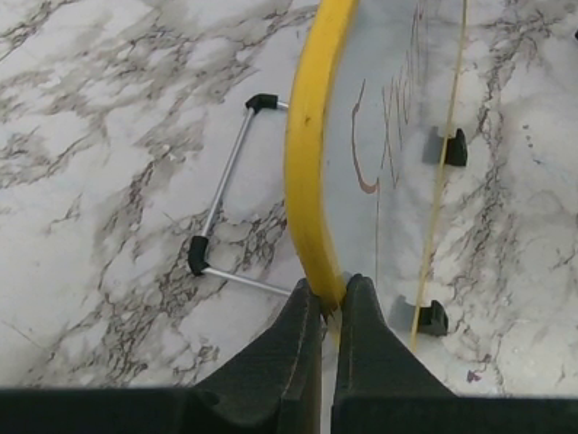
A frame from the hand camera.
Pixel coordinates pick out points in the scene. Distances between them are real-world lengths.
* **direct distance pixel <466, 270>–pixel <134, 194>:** 23.5 centimeters
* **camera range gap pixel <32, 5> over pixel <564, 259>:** 6.4 centimeters
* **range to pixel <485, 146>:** 45.1 centimeters
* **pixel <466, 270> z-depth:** 39.6 centimeters
